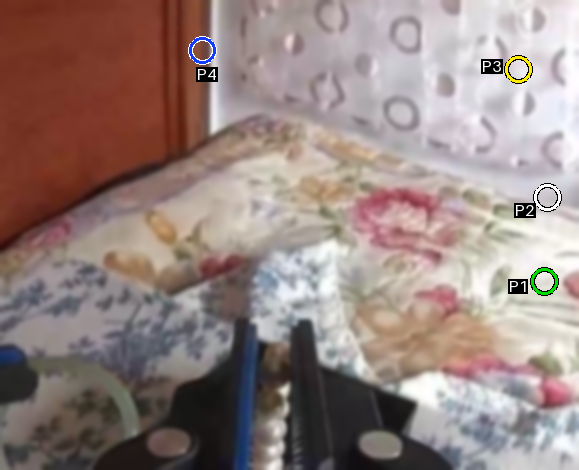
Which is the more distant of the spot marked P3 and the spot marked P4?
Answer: The spot marked P4.
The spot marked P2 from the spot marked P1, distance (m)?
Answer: 1.12 meters.
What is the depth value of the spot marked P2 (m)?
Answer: 2.01 meters.
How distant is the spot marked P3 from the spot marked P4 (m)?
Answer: 1.35 meters.
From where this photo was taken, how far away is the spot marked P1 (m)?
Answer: 1.04 meters.
